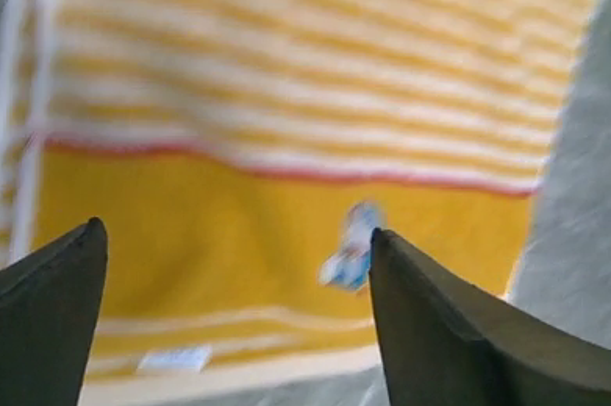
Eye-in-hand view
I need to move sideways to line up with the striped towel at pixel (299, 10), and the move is 0.021 m to the right.
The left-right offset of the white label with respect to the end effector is 0.028 m to the left.
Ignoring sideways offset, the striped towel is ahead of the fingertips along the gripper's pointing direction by 0.139 m.
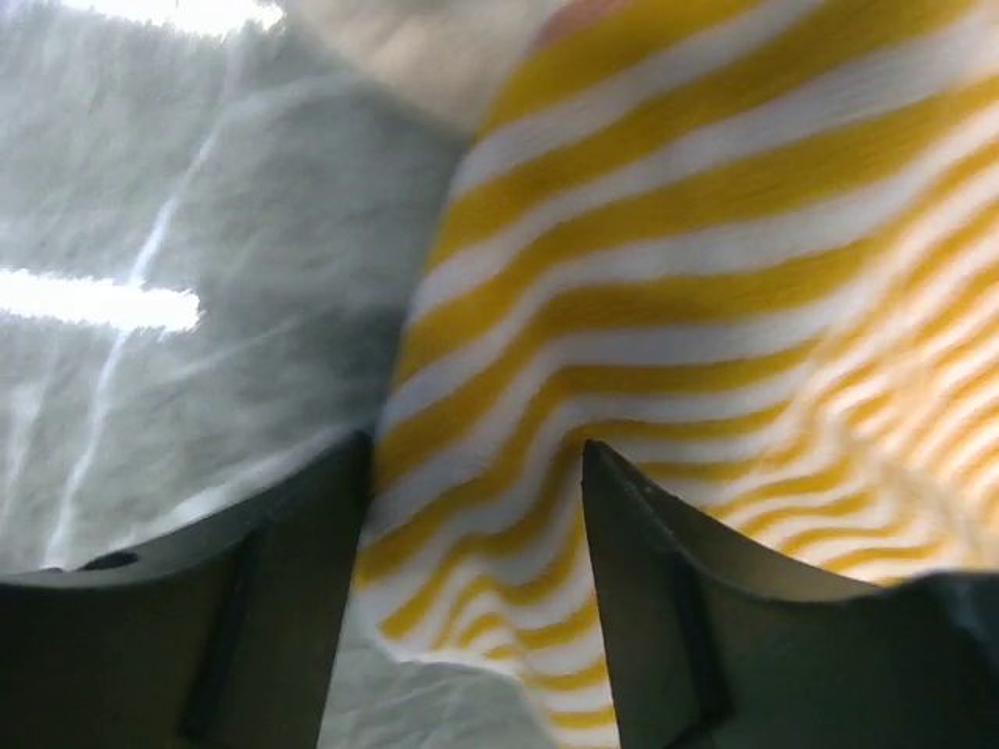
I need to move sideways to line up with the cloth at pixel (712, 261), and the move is 0.053 m to the right.
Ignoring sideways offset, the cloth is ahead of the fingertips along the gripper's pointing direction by 0.024 m.
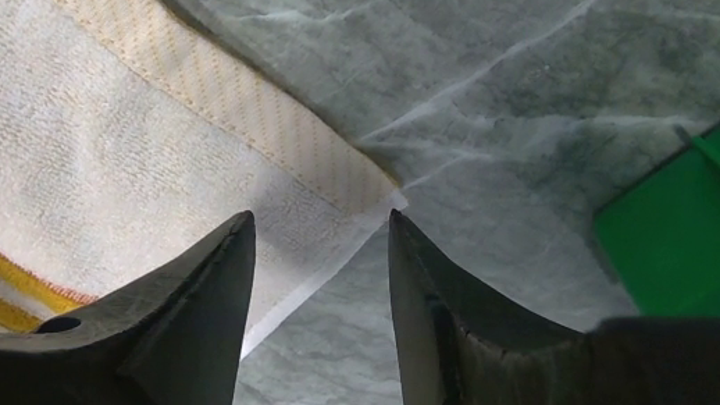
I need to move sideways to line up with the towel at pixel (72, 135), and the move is 0.064 m to the left.
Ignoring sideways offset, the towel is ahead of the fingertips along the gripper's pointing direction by 0.012 m.
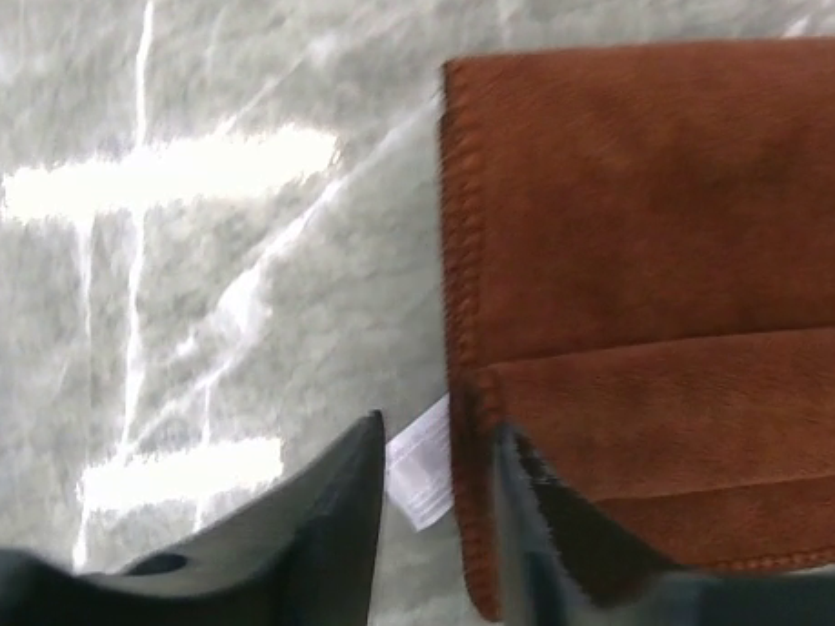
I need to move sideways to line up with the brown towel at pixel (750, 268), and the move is 0.081 m to the right.
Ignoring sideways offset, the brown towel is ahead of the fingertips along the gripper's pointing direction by 0.057 m.
